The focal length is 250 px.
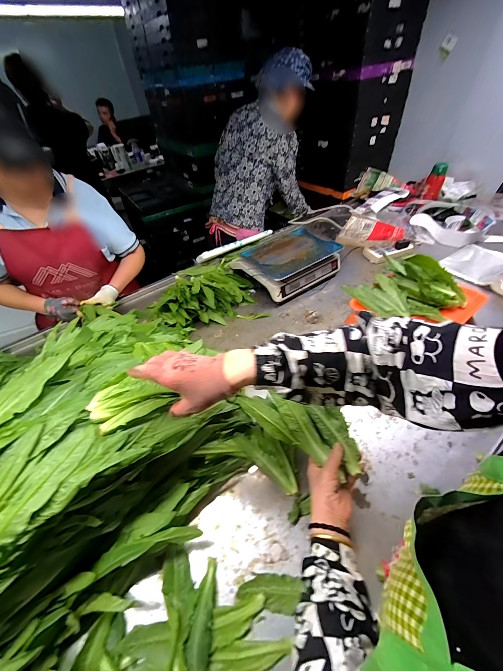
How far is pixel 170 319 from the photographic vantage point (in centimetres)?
77.1

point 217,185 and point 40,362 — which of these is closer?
point 40,362

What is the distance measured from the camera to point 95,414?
1.340 ft

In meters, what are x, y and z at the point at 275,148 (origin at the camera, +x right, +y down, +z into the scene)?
(0.100, -0.796, 1.082)

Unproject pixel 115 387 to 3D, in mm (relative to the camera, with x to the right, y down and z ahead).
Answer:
(-239, 91, 446)

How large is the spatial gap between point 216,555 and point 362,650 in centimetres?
25.8

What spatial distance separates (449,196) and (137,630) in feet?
5.931

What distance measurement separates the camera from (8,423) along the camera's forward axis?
399 millimetres

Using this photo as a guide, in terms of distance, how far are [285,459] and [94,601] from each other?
0.370 metres

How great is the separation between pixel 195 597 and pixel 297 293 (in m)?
0.782

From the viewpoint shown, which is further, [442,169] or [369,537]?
[442,169]

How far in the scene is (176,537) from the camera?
417mm

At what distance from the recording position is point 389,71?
1099mm

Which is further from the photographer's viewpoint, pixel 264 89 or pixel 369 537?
pixel 264 89

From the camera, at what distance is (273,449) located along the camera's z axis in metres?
0.545

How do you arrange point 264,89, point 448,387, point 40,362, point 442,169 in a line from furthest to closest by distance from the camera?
point 442,169 > point 264,89 > point 40,362 > point 448,387

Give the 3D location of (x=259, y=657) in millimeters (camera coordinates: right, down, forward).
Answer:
(12, 461, 364)

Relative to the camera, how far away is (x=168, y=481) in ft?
1.582

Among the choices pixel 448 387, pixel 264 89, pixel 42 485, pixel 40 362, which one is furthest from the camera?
pixel 264 89

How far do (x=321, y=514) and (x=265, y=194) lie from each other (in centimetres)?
125.7

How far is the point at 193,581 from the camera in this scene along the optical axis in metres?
0.440

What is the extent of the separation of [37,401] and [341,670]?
54.1 centimetres

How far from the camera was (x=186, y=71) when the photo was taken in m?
1.247
